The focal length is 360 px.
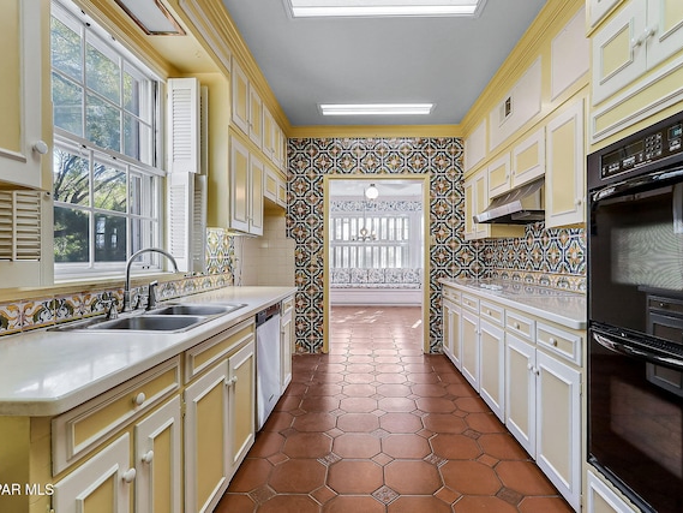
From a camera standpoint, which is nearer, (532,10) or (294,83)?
(532,10)

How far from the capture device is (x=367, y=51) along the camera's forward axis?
2.71 metres

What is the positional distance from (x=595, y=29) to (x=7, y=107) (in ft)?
6.39

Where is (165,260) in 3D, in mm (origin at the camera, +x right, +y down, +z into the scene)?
(-1139, 23, 2406)

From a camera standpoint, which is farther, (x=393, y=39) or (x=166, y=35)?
(x=393, y=39)

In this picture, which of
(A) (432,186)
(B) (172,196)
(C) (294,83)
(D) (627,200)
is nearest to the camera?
(D) (627,200)

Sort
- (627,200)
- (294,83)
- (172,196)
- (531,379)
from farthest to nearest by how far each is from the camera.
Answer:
(294,83)
(172,196)
(531,379)
(627,200)

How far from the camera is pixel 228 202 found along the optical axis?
252 cm

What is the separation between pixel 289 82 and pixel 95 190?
1.96 metres

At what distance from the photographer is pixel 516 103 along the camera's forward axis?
2826mm

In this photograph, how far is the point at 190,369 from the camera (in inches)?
54.4

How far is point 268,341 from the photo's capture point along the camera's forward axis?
2.50 m

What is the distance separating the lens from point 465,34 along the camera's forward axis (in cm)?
249

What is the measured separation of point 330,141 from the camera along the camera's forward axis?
4.37 meters

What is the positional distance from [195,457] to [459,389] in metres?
2.36

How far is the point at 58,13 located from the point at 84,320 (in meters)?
1.33

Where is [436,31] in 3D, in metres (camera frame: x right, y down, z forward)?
(0.65, -1.53, 2.46)

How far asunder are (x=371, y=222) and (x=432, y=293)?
15.5 ft

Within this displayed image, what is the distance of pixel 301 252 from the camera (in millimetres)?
4410

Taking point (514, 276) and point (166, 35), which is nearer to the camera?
point (166, 35)

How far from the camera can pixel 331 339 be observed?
5016 mm

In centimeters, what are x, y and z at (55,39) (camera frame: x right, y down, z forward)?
(-123, -94, 163)

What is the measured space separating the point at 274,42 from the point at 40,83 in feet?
6.37
